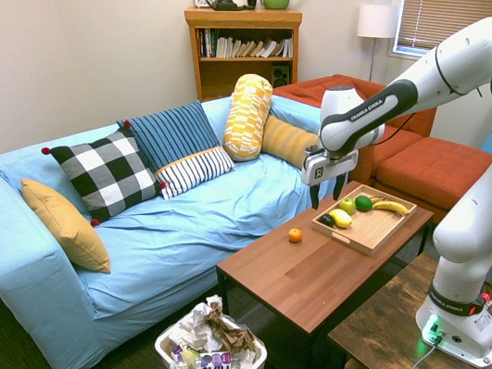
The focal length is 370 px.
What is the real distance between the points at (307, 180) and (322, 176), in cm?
5.6
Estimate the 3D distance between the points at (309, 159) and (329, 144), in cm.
13.4
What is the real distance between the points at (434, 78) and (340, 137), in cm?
22.8
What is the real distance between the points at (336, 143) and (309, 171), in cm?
16.3
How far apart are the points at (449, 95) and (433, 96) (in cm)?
3.3
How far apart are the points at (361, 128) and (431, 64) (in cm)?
18.1
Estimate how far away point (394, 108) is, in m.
0.755
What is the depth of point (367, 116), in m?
0.795
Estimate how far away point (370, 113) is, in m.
0.789
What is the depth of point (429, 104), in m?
0.752
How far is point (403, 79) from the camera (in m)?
0.737
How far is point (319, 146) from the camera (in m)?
1.018
